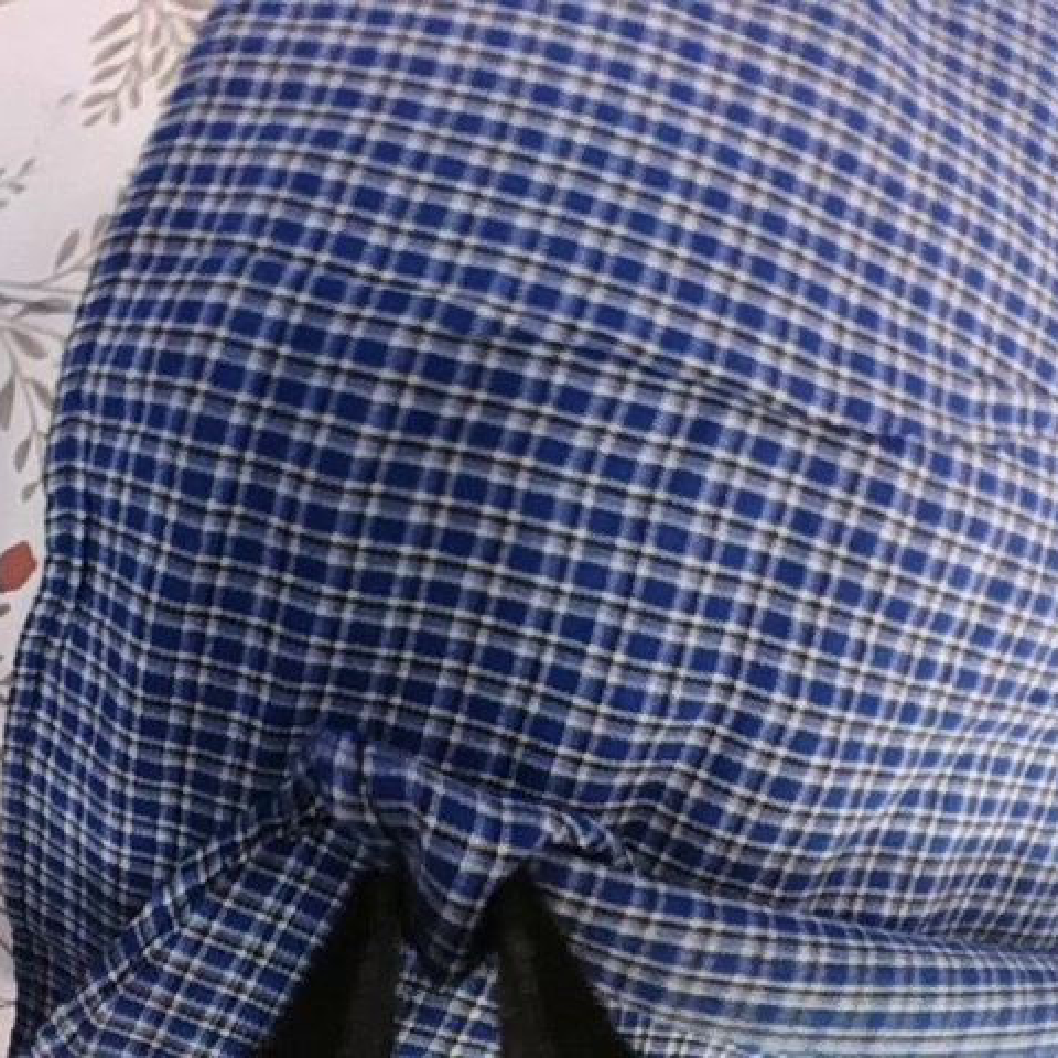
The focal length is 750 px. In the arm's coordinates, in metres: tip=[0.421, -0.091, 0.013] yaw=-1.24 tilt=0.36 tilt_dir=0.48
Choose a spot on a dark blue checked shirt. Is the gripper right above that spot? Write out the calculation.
Dark blue checked shirt: at (600, 452)
Going straight down, the gripper lands at: (450, 873)
Gap right in the image ≈ 0.020 m
Gap up in the image ≈ 0.060 m
Image right, in the arm's axes = (cos(yaw), sin(yaw)) = (cos(-1.24), sin(-1.24)) = (0.325, -0.946)
Image up, in the arm's axes = (-sin(yaw), cos(yaw)) = (0.946, 0.325)
Move = gap right * image right + gap up * image up = 0.020 * (0.325, -0.946) + 0.060 * (0.946, 0.325) = (0.063, 0.001) m
Target = tip + move = (0.421, -0.091) + (0.063, 0.001) = (0.484, -0.090) m
Distance to move = sqrt(0.063^2 + 0.001^2) = 0.063 m
Lined up (within 0.02 m)? 0.063 >= 0.02, so no
